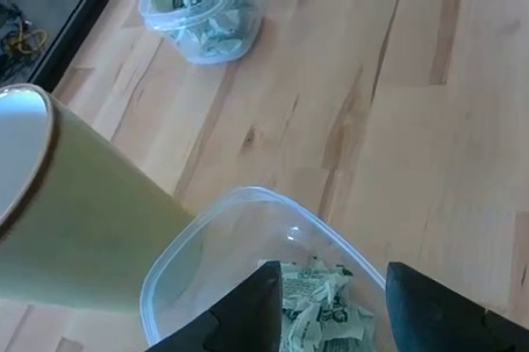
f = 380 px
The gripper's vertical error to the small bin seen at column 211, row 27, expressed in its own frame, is 0.090m up.
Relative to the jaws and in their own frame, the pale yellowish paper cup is 0.108m left, 0.001m up and 0.040m forward.
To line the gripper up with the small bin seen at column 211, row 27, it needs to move 0.078m left.
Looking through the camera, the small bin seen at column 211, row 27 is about 0.280m away.
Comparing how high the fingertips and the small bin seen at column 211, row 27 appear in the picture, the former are lower.
